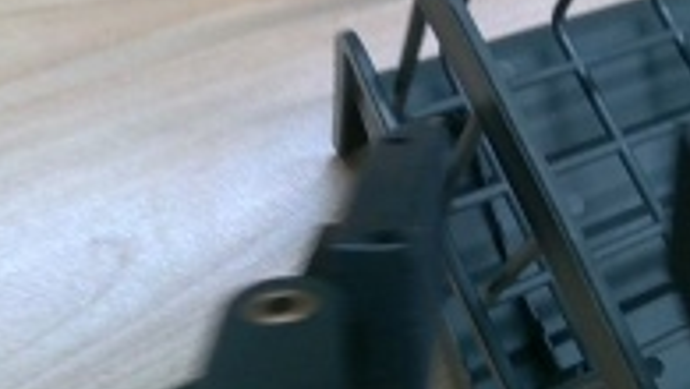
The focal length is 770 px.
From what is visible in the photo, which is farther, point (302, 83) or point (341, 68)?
point (302, 83)

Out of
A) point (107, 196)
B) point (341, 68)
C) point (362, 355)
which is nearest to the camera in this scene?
point (362, 355)

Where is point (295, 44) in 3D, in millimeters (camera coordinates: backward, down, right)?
(-208, -40, -12)

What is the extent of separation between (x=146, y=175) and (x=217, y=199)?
0.017m

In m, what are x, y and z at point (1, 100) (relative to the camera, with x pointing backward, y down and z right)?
(-0.197, -0.023, -0.079)

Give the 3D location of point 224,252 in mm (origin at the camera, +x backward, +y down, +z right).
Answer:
(-187, 13, -27)

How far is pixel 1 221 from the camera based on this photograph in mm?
187

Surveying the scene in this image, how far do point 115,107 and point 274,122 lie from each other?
0.123 feet

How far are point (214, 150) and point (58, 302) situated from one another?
0.156 ft

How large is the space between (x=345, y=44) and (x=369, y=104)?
14 mm

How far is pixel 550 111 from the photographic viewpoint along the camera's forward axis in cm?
17.9

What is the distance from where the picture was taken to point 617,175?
17.2 centimetres

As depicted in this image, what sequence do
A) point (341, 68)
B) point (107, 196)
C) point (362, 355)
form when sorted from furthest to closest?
point (107, 196), point (341, 68), point (362, 355)

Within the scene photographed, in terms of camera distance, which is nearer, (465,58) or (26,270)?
(465,58)

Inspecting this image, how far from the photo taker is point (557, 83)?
181 mm

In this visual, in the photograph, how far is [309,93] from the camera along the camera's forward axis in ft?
0.668

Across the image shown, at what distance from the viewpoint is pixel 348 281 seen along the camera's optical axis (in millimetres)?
77

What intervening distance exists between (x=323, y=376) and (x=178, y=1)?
0.167 m

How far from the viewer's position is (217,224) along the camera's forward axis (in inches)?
7.46

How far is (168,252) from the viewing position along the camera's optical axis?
0.611 feet

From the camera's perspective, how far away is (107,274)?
0.604 ft
